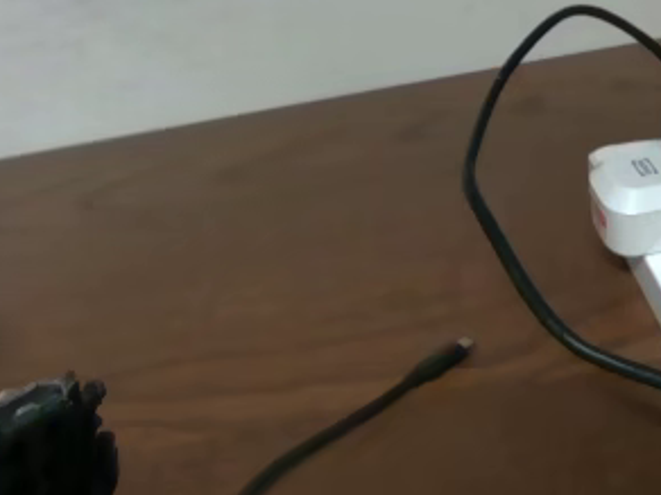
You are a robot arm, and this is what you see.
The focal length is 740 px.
> Figure out whether the spot at pixel column 340, row 403 or the spot at pixel column 155, row 351 is nearer the camera.
A) the spot at pixel column 155, row 351 B) the spot at pixel column 340, row 403
B
> The spot at pixel column 186, row 213 or the spot at pixel column 442, row 493, which one's closer?
A) the spot at pixel column 186, row 213 B) the spot at pixel column 442, row 493
B
> In this picture, how far from the camera is the spot at pixel column 460, row 107?
A) 54.8 centimeters B) 29.2 centimeters
A
> Looking at this photo, what's the depth of the spot at pixel column 401, row 439?
A) 47.5 centimeters B) 13.7 centimeters C) 20.7 centimeters D) 31.4 centimeters
D
> Tell me the distance from the viewpoint to the spot at pixel column 7, row 464.
A) 3.1 centimeters B) 5.2 centimeters C) 14.1 centimeters D) 8.6 centimeters
D
> distance from the spot at pixel column 460, row 107 to the spot at pixel column 7, row 464?
A) 82.3 centimeters B) 224.3 centimeters C) 135.9 centimeters D) 49.9 centimeters
D
> how far is the spot at pixel column 401, row 439 from the spot at pixel column 340, row 403 in real life
A) 3.8 centimeters B) 15.7 centimeters C) 7.7 centimeters D) 1.8 centimeters
A
> Could you work out the distance between the spot at pixel column 442, row 493 and the spot at pixel column 155, row 351?
A) 18.3 centimeters B) 9.6 centimeters C) 34.8 centimeters D) 66.2 centimeters
A
